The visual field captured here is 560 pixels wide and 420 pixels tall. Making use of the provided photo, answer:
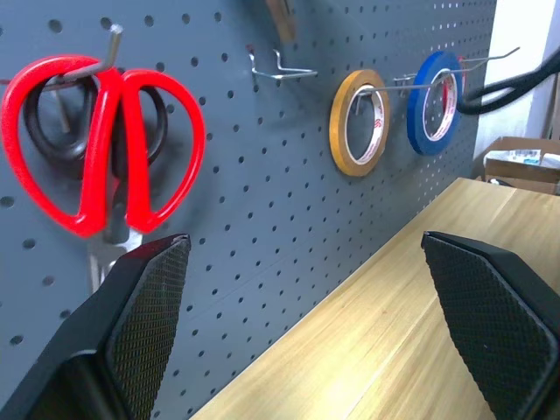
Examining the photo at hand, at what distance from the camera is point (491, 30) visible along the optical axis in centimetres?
58.0

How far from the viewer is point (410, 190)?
0.506 m

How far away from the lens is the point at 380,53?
0.354 meters

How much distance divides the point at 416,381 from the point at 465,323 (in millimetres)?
282

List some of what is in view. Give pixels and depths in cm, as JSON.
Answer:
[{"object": "yellow tape roll", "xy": [360, 122], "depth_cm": 35.4}]

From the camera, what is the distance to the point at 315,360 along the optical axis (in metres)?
0.338

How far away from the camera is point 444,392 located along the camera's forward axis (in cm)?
31.3

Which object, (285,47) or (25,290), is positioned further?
(285,47)

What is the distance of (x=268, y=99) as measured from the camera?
0.858 ft

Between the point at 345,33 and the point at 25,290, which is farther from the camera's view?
the point at 345,33

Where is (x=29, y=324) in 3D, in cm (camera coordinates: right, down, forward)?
(-13.7, 6.1, 18.5)

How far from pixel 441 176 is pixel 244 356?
456 mm

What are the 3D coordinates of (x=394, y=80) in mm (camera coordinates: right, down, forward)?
(128, -147, 384)

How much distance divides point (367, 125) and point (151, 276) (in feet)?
1.090

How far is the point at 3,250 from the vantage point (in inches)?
6.49

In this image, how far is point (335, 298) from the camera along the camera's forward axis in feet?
1.330

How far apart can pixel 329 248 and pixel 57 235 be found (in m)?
0.271

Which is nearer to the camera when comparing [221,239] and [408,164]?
[221,239]
